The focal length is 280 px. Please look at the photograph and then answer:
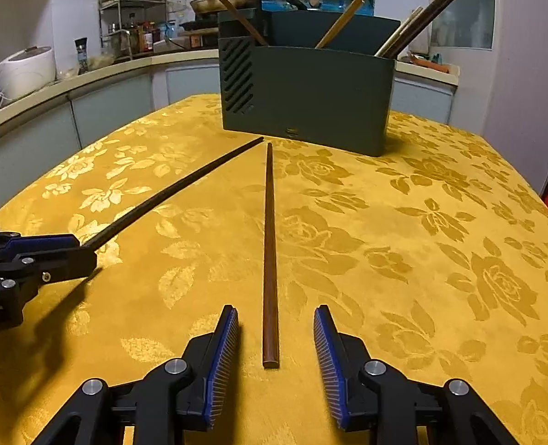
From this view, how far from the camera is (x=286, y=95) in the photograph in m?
0.303

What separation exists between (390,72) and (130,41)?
4.385ft

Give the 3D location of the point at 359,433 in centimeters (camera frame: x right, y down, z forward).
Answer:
(3.3, 8.1, 8.3)

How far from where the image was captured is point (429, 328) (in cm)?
12.2

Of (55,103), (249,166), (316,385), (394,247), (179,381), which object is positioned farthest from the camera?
(55,103)

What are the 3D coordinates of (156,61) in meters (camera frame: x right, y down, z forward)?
(-0.485, -0.685, 0.970)

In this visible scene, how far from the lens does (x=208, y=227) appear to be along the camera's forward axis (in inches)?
7.38

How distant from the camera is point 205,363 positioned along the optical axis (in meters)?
0.075

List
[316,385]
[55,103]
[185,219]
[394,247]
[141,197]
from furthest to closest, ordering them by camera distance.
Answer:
[55,103] → [141,197] → [185,219] → [394,247] → [316,385]

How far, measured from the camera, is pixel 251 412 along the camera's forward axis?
3.60 inches

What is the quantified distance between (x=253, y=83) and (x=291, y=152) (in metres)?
0.104

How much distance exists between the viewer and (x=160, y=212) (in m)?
0.203

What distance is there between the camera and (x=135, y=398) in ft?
0.196

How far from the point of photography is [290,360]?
11.2cm

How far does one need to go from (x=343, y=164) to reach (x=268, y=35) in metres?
0.194

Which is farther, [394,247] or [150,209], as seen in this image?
[150,209]

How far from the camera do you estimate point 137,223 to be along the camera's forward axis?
192mm

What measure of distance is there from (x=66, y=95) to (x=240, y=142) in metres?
0.746

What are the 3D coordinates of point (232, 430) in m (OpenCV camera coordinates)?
(-0.016, 0.078, 0.085)

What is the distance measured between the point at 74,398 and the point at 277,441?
7.3cm

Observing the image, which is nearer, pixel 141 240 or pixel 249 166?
pixel 141 240

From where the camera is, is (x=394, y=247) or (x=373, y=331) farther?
(x=394, y=247)

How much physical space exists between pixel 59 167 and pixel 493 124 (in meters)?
0.965
